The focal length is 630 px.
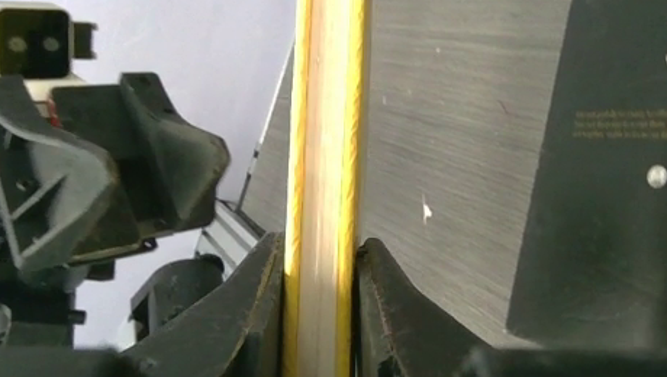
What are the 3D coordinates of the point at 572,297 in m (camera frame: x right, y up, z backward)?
(0.120, -0.055, -0.316)

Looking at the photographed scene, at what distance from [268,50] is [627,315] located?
57.7 cm

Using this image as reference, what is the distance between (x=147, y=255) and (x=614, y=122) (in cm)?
61.4

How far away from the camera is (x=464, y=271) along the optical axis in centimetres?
40.9

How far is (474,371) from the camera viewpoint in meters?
0.034

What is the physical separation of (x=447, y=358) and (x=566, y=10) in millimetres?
352

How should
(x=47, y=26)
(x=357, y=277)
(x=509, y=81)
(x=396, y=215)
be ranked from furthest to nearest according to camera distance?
(x=396, y=215)
(x=509, y=81)
(x=47, y=26)
(x=357, y=277)

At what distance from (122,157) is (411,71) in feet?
0.835

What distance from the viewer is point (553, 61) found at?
38.0 cm

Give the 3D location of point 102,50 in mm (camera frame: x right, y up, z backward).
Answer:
(-258, 155, -694)

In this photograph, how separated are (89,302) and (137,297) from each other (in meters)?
0.305

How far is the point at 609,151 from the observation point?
314 mm

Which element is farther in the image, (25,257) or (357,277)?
(25,257)

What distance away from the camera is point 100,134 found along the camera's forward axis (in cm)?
34.0

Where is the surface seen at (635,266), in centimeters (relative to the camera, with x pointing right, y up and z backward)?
(14.0, -3.6, -29.0)

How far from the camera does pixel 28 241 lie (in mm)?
285

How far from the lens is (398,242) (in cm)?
47.4

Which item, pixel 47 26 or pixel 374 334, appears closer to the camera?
pixel 374 334

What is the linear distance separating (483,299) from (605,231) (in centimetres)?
10.3

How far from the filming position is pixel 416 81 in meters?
0.495

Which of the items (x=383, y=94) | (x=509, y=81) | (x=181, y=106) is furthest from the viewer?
(x=181, y=106)

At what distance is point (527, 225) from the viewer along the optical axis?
0.351m
